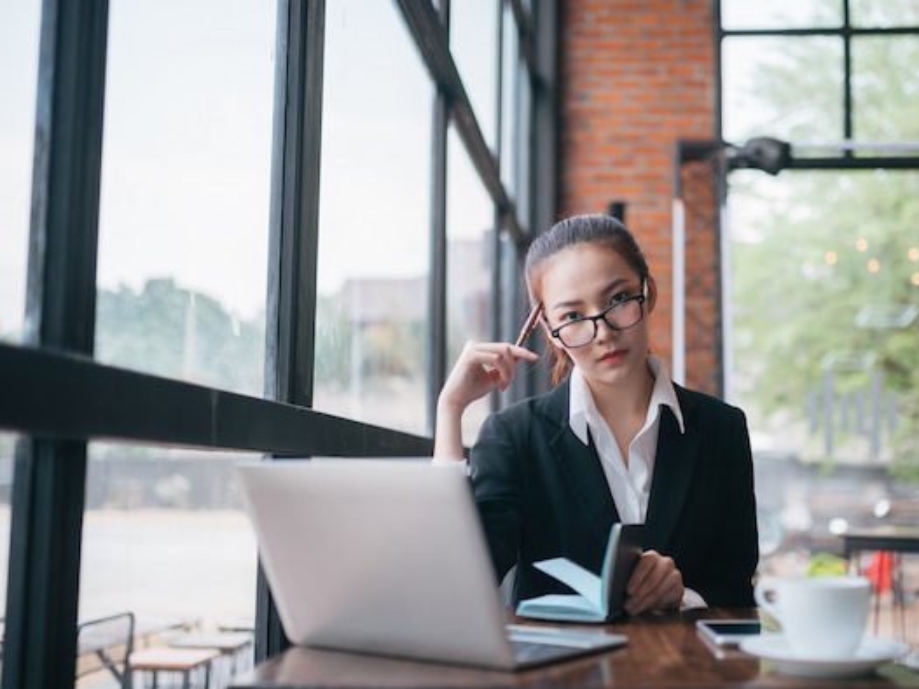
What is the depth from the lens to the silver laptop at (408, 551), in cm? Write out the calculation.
Edges: (283, 627), (626, 639)
Physical size across the view ≈ 31.4 cm
Size in the image = √((626 − 283)² + (639 − 627)²) = 343 px
Focal length ≈ 1130 px
Depth = focal length × physical size ÷ size in the image = 1130 × 31.4 ÷ 343 = 103.4 cm
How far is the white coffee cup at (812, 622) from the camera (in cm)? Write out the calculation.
Edges: (754, 597), (870, 597)
Physical size across the view ≈ 10.3 cm
Size in the image = 870 − 754 = 116 px
Depth = focal length × physical size ÷ size in the image = 1130 × 10.3 ÷ 116 = 100.3 cm
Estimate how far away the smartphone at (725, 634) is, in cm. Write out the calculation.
Edges: (698, 630), (761, 630)
Physical size across the view ≈ 6.8 cm
Size in the image = 761 − 698 = 63 px
Depth = focal length × physical size ÷ size in the image = 1130 × 6.8 ÷ 63 = 122.0 cm
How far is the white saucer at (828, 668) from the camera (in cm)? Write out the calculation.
Edges: (739, 647), (908, 650)
Physical size across the view ≈ 14.7 cm
Size in the image = √((908 − 739)² + (650 − 647)²) = 169 px
Depth = focal length × physical size ÷ size in the image = 1130 × 14.7 ÷ 169 = 98.3 cm
